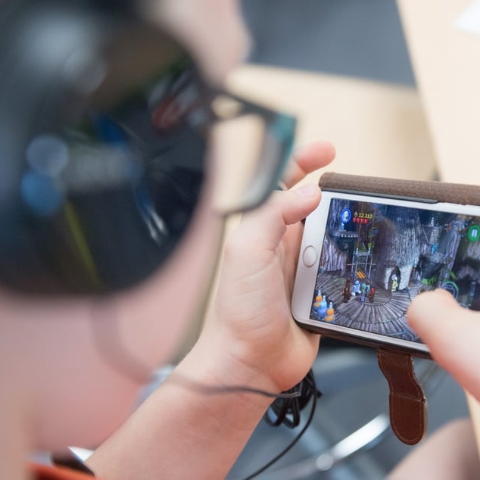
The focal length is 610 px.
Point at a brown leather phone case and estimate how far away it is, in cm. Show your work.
Pixel: (391, 354)
Edge pixels: (397, 436), (420, 182)
Size in pixels = √((420 − 397)² + (436 − 182)²) = 255 px
Actual size ≈ 13.2 cm
Distance from the camera = focal length × actual size ÷ size in pixels = 610 × 13.2 ÷ 255 = 31.6 cm
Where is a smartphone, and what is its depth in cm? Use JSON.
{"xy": [393, 263], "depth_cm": 30.9}
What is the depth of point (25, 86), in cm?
16.9
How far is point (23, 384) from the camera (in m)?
0.17
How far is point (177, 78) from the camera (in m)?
0.18
